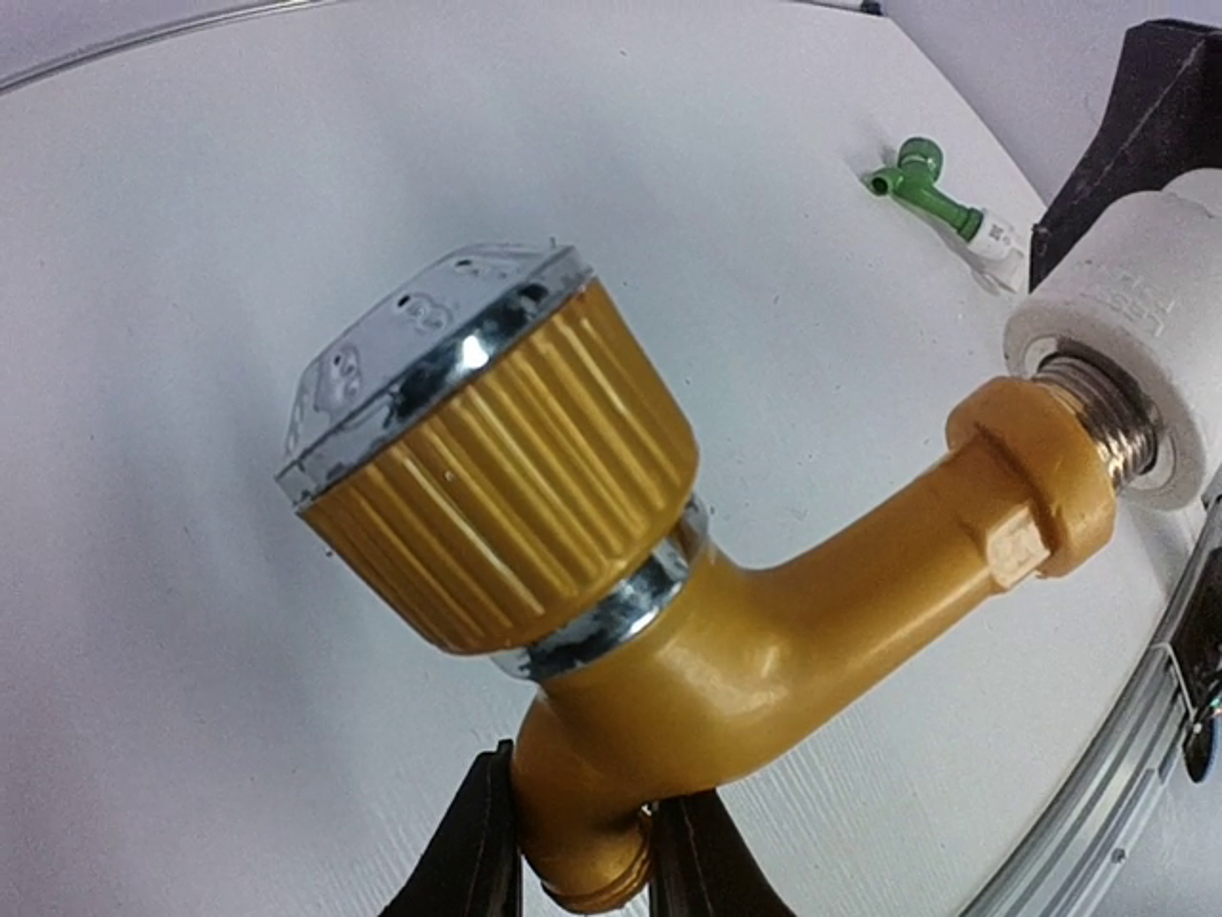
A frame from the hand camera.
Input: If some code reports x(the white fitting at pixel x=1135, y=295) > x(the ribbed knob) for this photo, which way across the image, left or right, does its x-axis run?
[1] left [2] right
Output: 2
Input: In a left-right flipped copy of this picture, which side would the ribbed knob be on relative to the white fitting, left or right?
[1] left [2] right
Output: 2
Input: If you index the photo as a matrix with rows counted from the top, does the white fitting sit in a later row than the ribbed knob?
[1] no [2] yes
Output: 1
